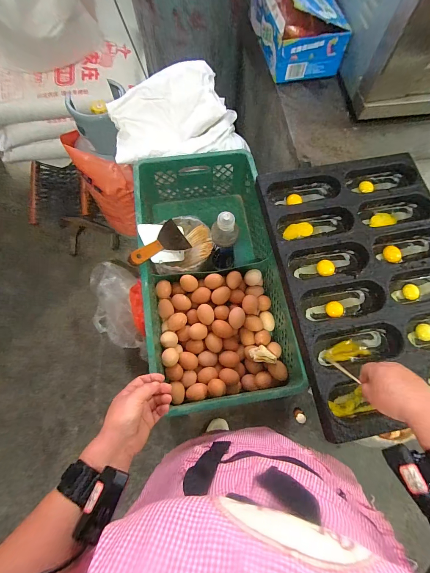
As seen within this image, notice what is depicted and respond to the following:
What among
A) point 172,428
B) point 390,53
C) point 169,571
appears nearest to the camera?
point 169,571

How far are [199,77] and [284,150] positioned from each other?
33.3cm

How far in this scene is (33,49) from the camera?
3.789ft

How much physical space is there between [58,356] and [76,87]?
1.253 meters

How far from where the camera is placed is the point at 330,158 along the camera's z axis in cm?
82.1

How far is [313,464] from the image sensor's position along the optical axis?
0.439 metres

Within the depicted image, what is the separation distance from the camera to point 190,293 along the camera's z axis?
72.5 centimetres

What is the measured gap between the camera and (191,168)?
85.7 cm

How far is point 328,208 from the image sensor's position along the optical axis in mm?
687

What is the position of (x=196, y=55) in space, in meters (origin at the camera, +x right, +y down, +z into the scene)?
(-0.069, -0.895, 1.111)

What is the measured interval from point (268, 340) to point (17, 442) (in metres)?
1.296

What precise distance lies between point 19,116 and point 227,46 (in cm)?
98.5

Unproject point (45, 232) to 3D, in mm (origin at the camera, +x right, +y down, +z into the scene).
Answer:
(-855, -274, 1453)

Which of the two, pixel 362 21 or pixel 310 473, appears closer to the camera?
pixel 310 473

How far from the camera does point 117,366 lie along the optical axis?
1.323m

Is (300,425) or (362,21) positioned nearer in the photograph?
(362,21)

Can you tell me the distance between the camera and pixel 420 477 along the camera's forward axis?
31.4cm

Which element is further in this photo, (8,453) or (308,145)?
(8,453)

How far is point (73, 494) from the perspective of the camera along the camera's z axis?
332 millimetres

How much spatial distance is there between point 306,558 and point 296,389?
14.95 inches

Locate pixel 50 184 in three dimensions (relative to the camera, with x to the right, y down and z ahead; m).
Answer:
(-0.739, -0.459, 1.299)

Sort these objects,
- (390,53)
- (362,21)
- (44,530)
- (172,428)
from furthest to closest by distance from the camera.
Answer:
(172,428) > (362,21) > (390,53) > (44,530)

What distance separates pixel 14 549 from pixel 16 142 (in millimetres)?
1684
